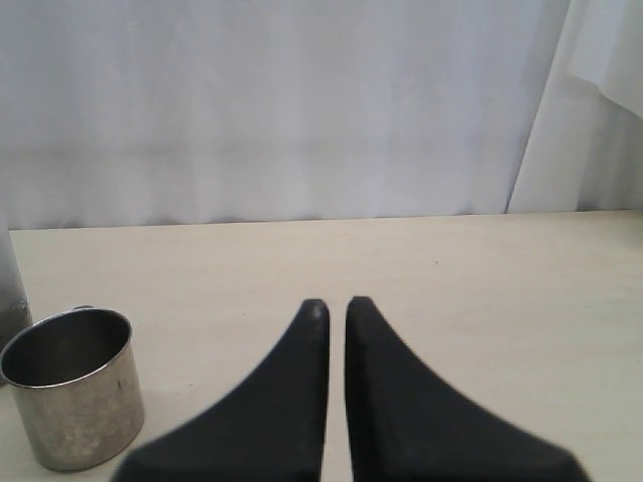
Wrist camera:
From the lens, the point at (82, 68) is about 60.4 centimeters away.
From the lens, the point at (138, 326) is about 48.8 centimeters away.
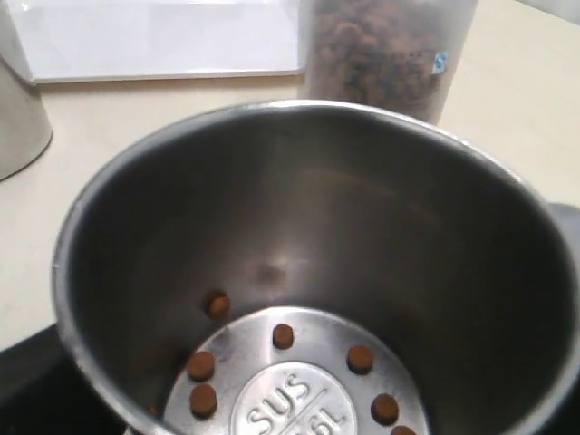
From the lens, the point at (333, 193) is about 12.6 centimeters away.
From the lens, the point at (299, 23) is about 19.5 centimeters away.
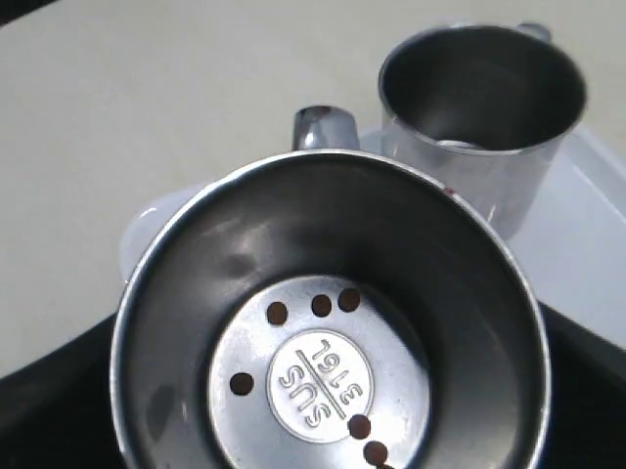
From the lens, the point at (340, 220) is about 9.6 centimeters away.
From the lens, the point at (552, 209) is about 26.3 centimeters away.
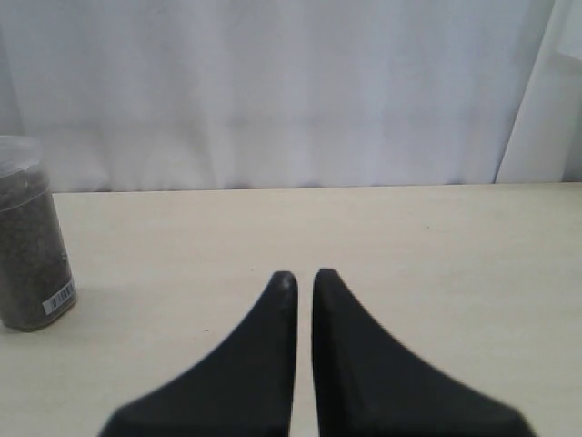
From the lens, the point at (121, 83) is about 63.9 centimeters away.
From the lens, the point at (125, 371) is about 38.0 centimeters away.
